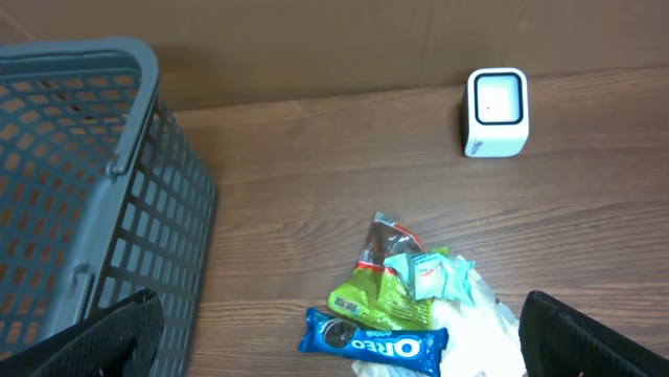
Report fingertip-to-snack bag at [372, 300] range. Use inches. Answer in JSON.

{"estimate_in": 15.3}

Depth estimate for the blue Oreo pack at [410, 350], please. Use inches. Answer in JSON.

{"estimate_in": 16.0}

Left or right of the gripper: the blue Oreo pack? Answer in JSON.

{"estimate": "right"}

